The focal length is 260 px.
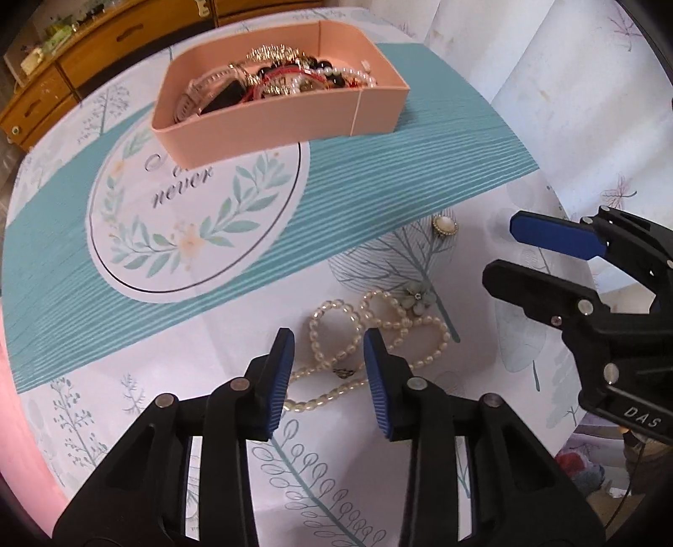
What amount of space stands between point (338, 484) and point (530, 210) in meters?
0.270

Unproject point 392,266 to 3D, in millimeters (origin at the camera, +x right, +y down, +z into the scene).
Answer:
(39, 0, 158)

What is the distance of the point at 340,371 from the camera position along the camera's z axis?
0.140 metres

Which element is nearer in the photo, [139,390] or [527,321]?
[139,390]

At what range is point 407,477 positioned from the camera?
124mm

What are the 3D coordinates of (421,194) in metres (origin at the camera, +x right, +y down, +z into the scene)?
(0.066, -0.052, 0.174)

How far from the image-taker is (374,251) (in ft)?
0.525

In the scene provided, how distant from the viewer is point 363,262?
157 mm

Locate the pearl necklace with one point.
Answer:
[390, 325]

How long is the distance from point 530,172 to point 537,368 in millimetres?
193

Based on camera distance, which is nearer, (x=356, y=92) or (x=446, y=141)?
(x=356, y=92)

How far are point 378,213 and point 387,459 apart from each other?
162mm

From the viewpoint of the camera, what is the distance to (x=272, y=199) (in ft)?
0.536

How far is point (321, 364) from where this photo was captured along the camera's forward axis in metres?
0.140

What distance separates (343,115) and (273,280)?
0.121 m

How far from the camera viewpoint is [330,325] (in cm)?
14.7

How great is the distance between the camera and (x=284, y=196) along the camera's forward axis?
0.540ft
